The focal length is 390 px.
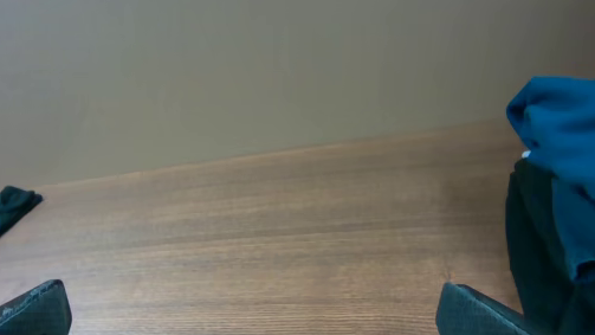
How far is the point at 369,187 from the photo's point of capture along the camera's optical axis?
492 millimetres

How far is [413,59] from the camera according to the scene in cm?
55.4

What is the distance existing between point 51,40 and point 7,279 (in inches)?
14.32

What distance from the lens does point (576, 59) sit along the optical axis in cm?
54.3

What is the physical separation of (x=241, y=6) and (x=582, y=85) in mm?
400

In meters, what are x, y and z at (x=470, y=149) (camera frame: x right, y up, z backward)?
(0.228, 0.024, -0.531)

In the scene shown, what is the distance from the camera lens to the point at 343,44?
0.548 meters

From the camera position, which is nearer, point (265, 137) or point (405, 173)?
point (405, 173)

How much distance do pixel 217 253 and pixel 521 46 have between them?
48.1 centimetres

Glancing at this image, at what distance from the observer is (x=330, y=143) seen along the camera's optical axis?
24.72 inches

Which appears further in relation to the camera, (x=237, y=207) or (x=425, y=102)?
(x=425, y=102)

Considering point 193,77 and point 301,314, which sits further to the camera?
point 193,77

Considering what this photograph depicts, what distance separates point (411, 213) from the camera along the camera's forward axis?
431 mm

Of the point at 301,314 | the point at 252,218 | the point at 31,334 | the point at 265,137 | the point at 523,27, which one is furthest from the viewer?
the point at 265,137

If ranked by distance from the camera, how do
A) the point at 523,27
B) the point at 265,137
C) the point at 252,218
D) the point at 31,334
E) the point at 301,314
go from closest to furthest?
the point at 31,334, the point at 301,314, the point at 252,218, the point at 523,27, the point at 265,137

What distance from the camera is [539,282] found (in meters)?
0.304

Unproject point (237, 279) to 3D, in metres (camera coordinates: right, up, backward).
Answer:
(-0.061, -0.113, -0.384)

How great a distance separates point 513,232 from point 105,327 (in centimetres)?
39.1

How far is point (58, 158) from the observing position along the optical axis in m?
0.685

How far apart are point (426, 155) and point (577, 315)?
29.6cm

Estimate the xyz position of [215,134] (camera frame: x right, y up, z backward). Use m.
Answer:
(-0.138, 0.056, -0.636)

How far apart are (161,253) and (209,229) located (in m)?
0.065

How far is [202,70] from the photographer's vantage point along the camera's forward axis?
1.901 feet
